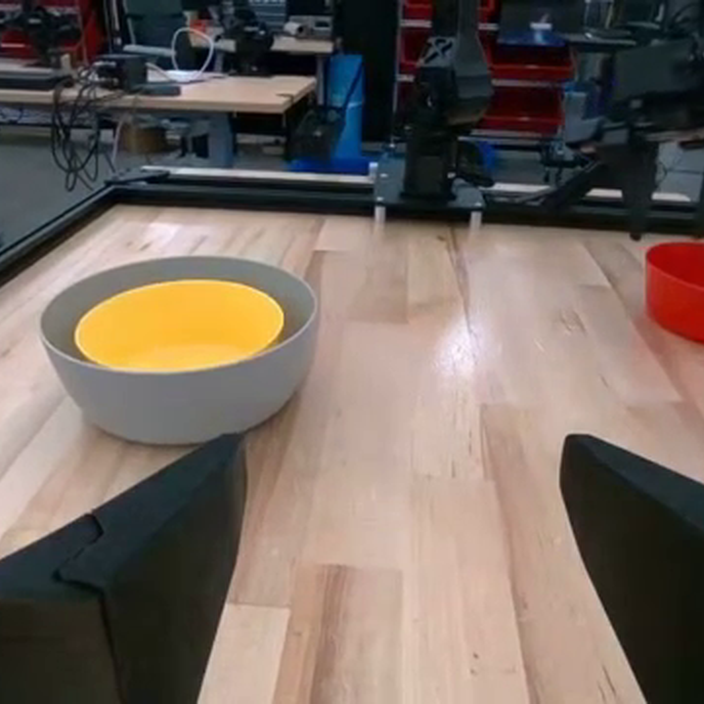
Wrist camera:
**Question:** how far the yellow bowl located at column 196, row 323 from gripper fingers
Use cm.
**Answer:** 33.7 cm.

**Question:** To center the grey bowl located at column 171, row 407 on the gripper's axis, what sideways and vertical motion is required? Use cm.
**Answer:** 10.3 cm left, 7.9 cm down.

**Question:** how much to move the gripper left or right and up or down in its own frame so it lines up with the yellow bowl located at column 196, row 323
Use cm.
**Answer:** 11.5 cm left, 6.8 cm down.

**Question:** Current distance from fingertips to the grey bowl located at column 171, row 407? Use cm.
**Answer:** 23.6 cm.

